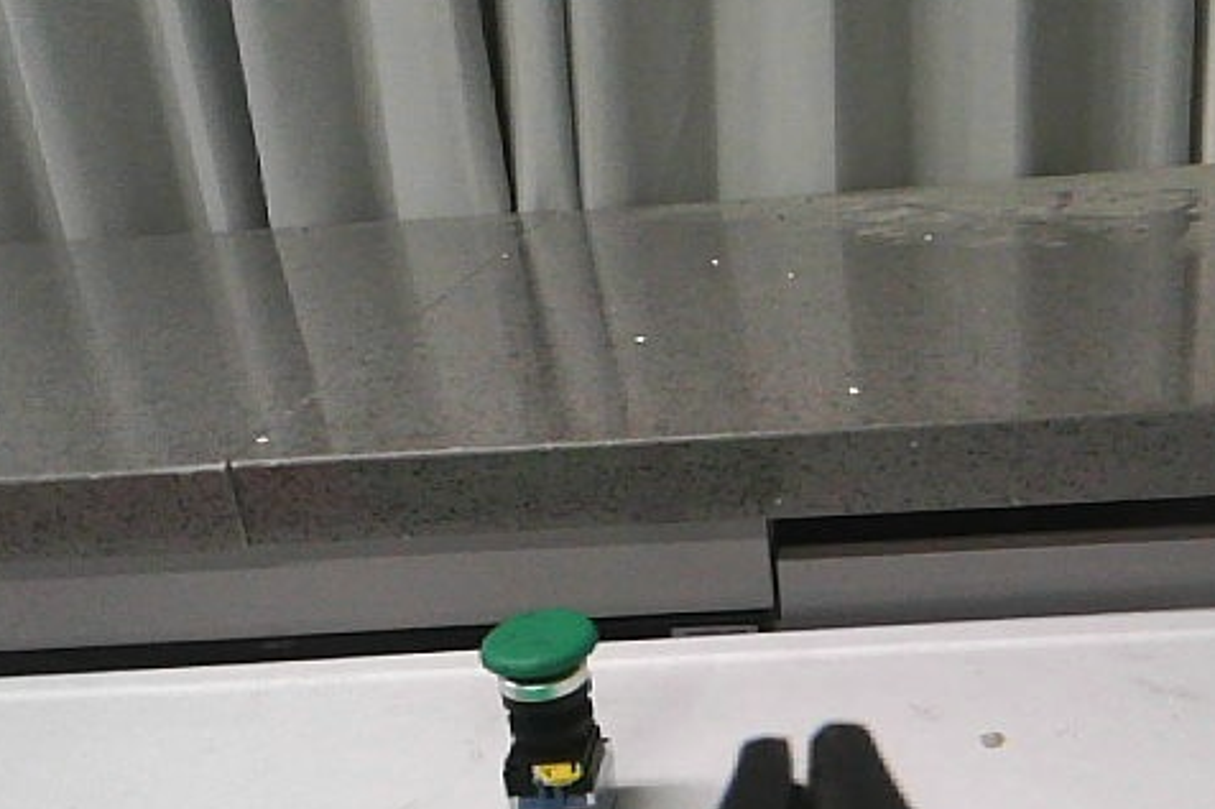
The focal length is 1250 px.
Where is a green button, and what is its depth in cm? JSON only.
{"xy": [537, 646], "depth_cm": 41.2}
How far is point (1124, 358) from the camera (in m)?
0.582
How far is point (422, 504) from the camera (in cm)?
53.6
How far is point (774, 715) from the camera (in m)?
0.502
